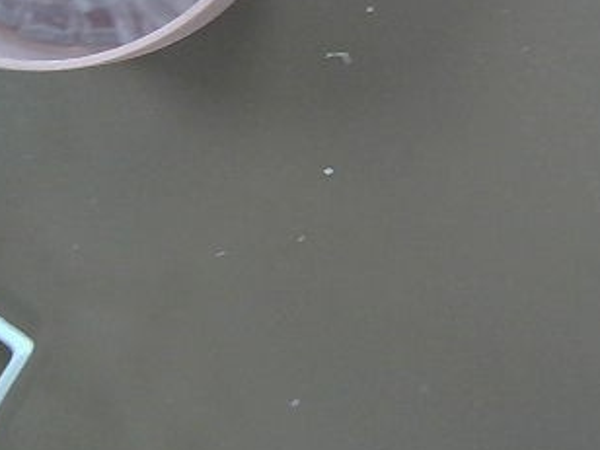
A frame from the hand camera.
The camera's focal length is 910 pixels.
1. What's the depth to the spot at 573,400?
16.0 in.
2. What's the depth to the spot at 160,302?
17.5 in.
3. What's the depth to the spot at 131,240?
17.5 in.
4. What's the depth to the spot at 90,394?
17.8 in.
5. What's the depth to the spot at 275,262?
17.0 in.
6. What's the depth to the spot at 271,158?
16.9 in.
